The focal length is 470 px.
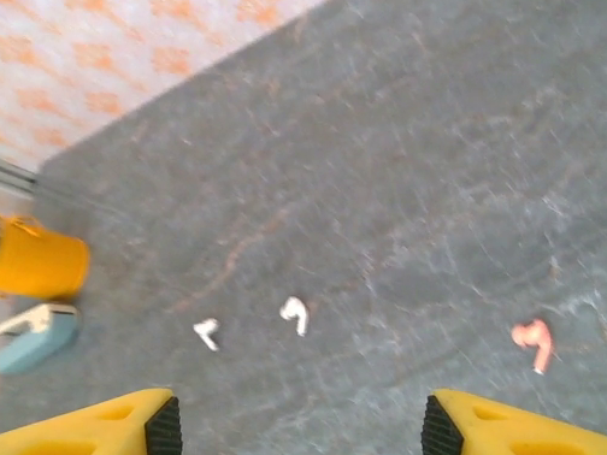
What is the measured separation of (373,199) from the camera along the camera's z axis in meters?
0.410

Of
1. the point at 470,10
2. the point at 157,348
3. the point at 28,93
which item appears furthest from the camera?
the point at 28,93

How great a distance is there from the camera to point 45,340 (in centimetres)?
57.5

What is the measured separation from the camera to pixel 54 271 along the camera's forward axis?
0.597m

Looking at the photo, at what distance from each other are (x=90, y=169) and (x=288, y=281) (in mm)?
434

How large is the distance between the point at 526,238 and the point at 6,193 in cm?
85.1

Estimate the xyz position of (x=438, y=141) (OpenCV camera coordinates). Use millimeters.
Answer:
(112, -71, 391)

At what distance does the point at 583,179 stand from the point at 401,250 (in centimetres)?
13.7

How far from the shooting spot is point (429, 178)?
0.385 m

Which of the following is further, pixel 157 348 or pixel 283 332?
pixel 157 348

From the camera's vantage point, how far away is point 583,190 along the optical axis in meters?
0.318

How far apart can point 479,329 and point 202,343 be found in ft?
0.885

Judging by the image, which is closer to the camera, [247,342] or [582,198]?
[582,198]

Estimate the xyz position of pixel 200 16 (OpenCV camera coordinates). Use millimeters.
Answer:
(-119, -243, 540)

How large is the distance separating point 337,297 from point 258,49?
1.080ft

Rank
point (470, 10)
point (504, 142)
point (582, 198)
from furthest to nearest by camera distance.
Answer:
point (470, 10), point (504, 142), point (582, 198)

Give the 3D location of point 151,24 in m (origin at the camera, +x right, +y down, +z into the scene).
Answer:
(-0.179, -0.238, 0.549)

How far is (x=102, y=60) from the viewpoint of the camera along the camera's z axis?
1.967 feet

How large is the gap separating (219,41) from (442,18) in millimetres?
276

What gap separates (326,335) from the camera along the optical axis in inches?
15.52

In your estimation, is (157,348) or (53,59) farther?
(53,59)

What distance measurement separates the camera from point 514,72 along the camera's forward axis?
0.372 metres

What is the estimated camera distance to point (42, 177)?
31.27 inches
